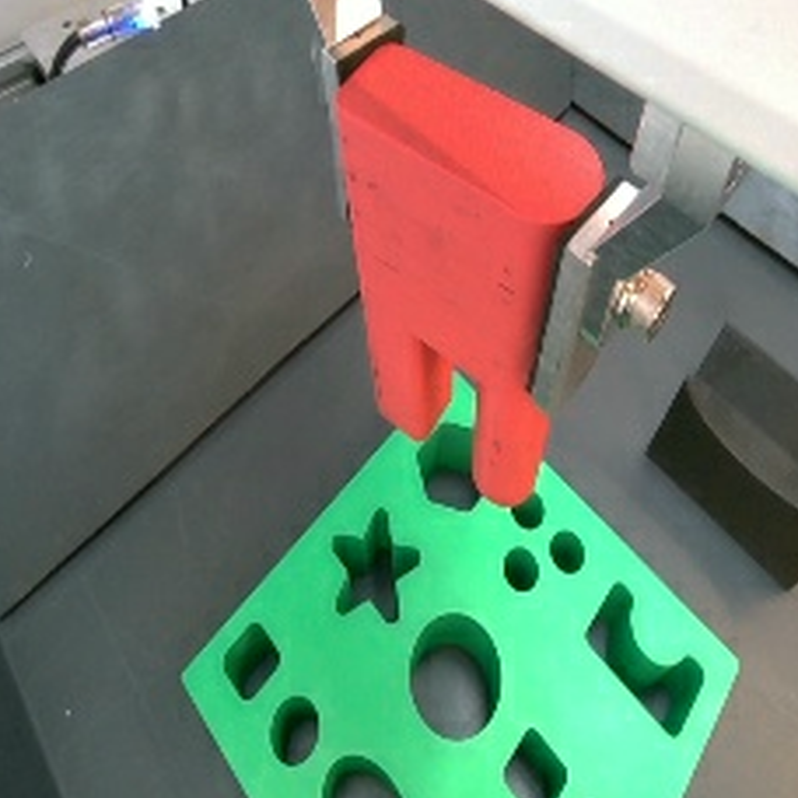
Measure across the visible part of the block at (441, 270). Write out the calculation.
Actual size ≈ 10.3 cm
Opposite edges: (406, 431), (482, 89)
Apparent size = √((482 − 406)² + (431 − 89)²) = 350 px
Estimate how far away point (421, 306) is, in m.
0.156
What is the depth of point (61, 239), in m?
0.372
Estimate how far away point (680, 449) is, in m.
0.409
